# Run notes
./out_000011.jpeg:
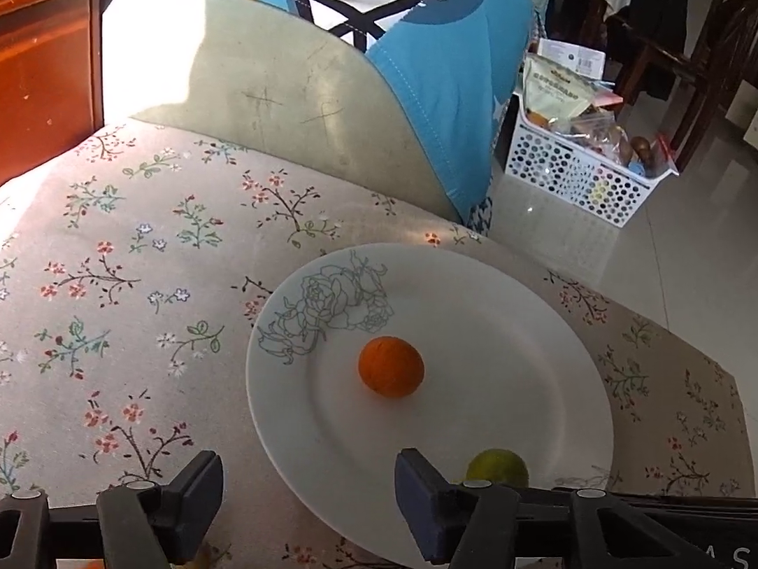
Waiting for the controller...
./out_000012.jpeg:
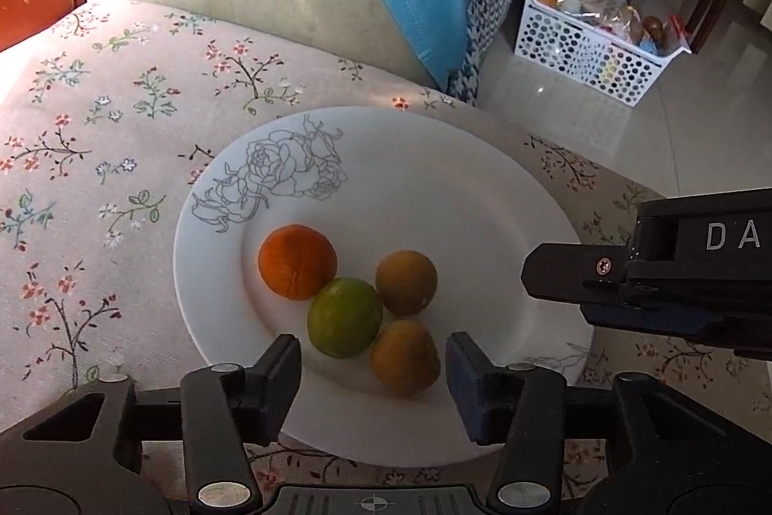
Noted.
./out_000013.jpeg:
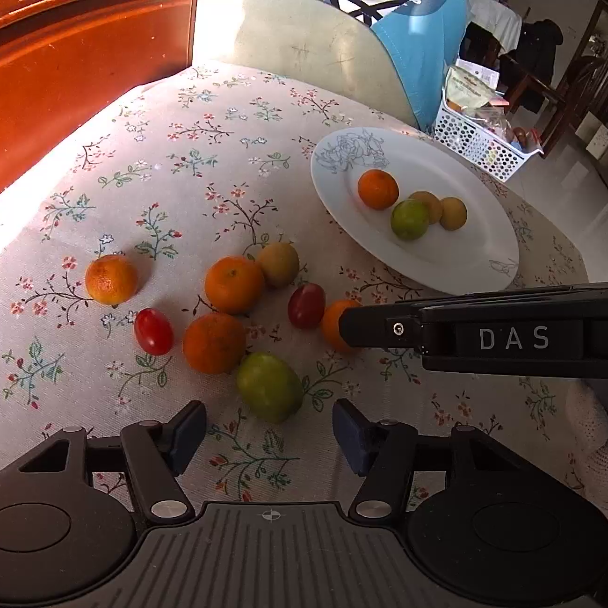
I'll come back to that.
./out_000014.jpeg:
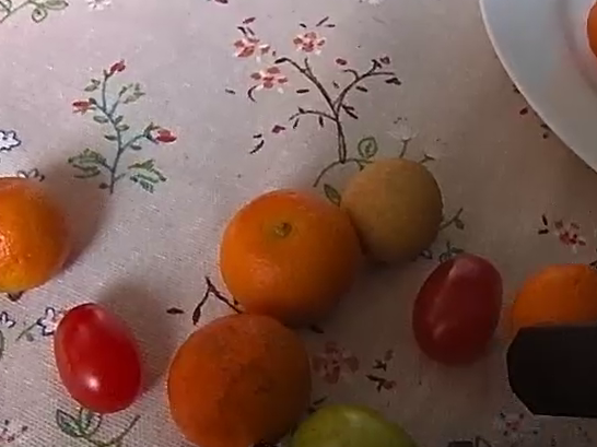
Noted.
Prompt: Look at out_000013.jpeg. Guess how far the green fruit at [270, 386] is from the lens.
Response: 157 mm.

